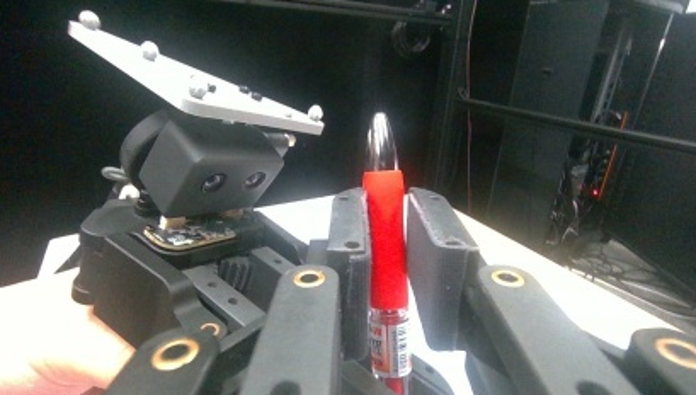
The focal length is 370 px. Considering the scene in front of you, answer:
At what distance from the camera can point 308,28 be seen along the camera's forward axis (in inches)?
45.85

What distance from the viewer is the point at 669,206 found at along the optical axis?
1512 millimetres

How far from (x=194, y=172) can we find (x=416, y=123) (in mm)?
1449

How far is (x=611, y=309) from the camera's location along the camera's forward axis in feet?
1.413

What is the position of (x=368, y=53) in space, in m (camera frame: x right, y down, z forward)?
(0.072, -0.509, 1.304)

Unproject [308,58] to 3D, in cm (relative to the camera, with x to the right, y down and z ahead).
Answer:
(-12.7, -45.1, 119.8)

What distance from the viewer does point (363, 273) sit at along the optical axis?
0.238 ft

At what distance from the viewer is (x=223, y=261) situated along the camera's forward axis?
0.460ft

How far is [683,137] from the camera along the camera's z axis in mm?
1516

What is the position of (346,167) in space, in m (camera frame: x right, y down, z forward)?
(-0.007, -0.113, 1.406)

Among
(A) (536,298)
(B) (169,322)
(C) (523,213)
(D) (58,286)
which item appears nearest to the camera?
(A) (536,298)

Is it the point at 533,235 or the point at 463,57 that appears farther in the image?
the point at 533,235

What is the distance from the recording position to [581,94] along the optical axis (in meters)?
1.331

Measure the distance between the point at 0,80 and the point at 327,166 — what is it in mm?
910

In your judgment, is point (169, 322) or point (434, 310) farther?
point (169, 322)

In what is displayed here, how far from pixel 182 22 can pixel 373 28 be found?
0.624 m

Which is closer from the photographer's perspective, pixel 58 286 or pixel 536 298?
pixel 536 298

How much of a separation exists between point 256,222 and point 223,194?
2.7 cm

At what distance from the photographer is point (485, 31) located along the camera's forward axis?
1351mm

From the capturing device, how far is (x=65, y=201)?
1.000 m

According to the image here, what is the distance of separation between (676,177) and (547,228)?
0.530 meters

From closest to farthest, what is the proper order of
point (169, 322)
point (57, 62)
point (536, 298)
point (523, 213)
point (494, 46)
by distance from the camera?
point (536, 298)
point (169, 322)
point (57, 62)
point (494, 46)
point (523, 213)

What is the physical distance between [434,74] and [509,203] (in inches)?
23.64
